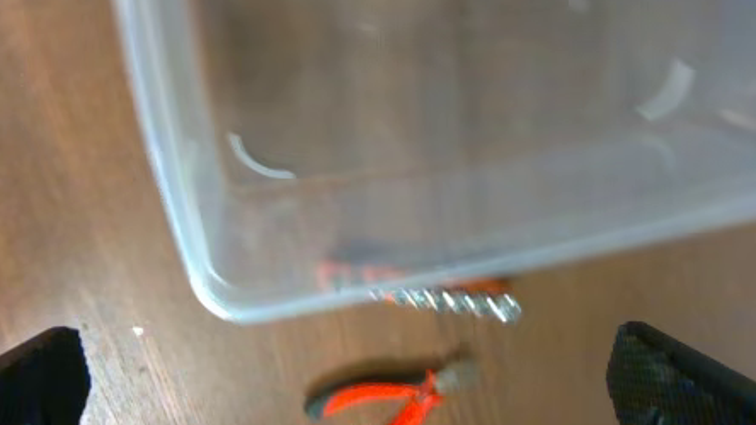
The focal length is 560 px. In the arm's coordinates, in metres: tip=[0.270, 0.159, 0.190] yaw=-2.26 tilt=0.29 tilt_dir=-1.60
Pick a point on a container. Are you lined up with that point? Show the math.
Container: pixel (504, 63)
Spot straight below the gripper: (261, 117)
Gap right in the picture ≈ 0.135 m
Gap up in the picture ≈ 0.025 m
Picture right, in the arm's axes = (cos(yaw), sin(yaw)) = (cos(-2.26), sin(-2.26)) = (-0.636, -0.772)
Picture up, in the arm's axes = (-sin(yaw), cos(yaw)) = (0.772, -0.636)
Move = gap right × picture right + gap up × picture up = 0.135 × (-0.636, -0.772) + 0.025 × (0.772, -0.636) = (-0.067, -0.120) m
Target = tip + move = (0.270, 0.159) + (-0.067, -0.120) = (0.203, 0.039) m
Distance to move = √((-0.067)² + (-0.120)²) = 0.137 m
Lined up (within 0.02 m)? 0.137 ≥ 0.02, so no
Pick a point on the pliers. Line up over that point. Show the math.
Pliers: pixel (424, 386)
Spot straight below the gripper: (261, 117)
Gap right in the picture ≈ 0.096 m
Gap up in the picture ≈ -0.178 m
Picture right, in the arm's axes = (cos(yaw), sin(yaw)) = (cos(-2.26), sin(-2.26)) = (-0.636, -0.772)
Picture up, in the arm's axes = (-sin(yaw), cos(yaw)) = (0.772, -0.636)
Move = gap right × picture right + gap up × picture up = 0.096 × (-0.636, -0.772) + (-0.178) × (0.772, -0.636) = (-0.198, 0.039) m
Target = tip + move = (0.270, 0.159) + (-0.198, 0.039) = (0.072, 0.198) m
Distance to move = √((-0.198)² + 0.039²) = 0.202 m
Lined up to begin with (within 0.02 m)? 0.202 ≥ 0.02, so no
